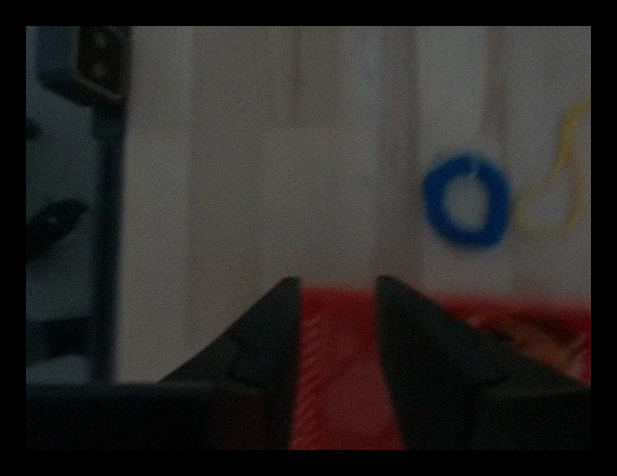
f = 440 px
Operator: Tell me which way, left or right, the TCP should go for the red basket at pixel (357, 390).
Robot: Easy: right.
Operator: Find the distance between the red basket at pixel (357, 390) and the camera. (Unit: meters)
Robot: It's roughly 0.245 m from the lens.
